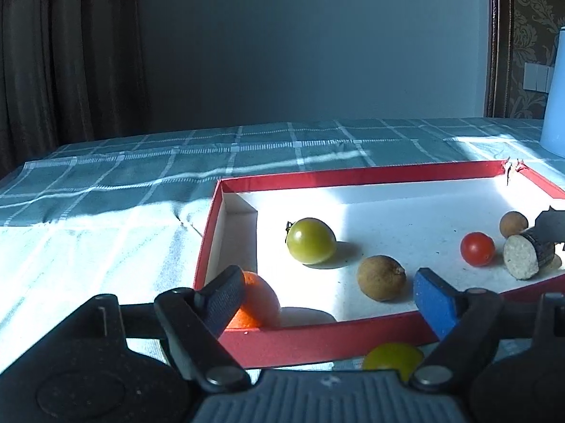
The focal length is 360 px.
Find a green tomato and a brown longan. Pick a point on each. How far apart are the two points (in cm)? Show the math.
Green tomato: pixel (311, 241), depth ≈ 24.2 cm
Brown longan: pixel (382, 278), depth ≈ 21.2 cm
Difference in the image plane ≈ 4.9 cm
Depth difference = 24.2 - 21.2 = 3.0 cm
Distance = sqrt(difference in the image plane^2 + depth difference^2) = sqrt(4.9^2 + 3.0^2) = 5.7 cm
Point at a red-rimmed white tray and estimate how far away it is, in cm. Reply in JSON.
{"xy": [320, 345], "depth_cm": 16.3}
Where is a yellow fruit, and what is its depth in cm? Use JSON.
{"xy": [393, 359], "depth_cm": 14.3}
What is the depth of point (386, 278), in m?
0.212
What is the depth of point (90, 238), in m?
0.274
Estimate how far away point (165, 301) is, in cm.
8.9
